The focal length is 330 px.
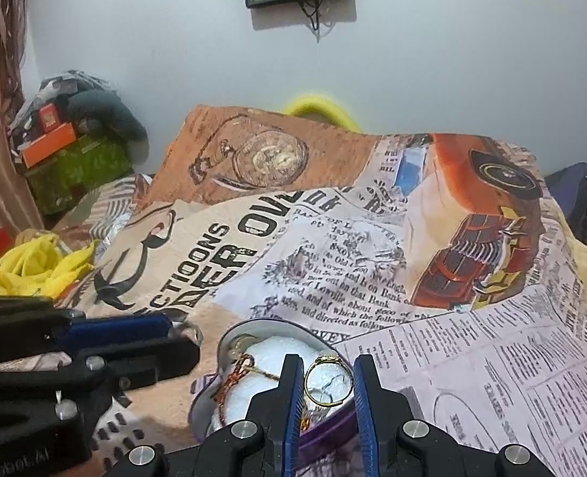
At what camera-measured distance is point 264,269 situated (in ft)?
0.910

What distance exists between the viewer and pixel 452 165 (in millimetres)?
528

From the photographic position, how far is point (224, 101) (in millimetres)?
1405

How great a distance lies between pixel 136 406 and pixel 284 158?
0.460 m

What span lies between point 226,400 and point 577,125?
62.07 inches

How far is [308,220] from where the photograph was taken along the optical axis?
1.096ft

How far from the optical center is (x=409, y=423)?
0.071 metres

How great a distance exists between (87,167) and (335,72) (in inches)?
47.58

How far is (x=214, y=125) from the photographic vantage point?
0.635 metres

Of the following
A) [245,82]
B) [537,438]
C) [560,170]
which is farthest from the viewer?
[245,82]

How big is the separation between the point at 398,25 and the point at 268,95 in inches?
24.05

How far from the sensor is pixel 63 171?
1.272m

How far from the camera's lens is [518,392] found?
160mm

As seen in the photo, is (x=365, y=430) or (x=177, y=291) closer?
(x=365, y=430)

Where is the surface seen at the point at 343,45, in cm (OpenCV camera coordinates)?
(17.6, -76.7, 114.4)

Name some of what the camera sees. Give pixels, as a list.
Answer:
- gold ring (327, 382)

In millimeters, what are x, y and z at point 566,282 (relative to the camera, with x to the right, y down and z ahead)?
(289, 37, 265)

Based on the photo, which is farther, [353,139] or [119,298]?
[353,139]
